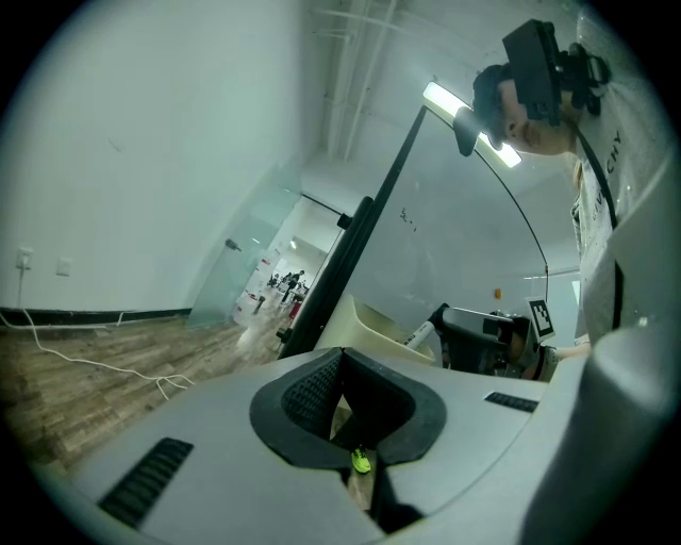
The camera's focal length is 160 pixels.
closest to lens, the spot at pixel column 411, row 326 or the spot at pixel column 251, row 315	The spot at pixel column 411, row 326
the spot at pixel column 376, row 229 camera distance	0.3 m
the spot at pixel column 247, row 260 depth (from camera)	2.1 m
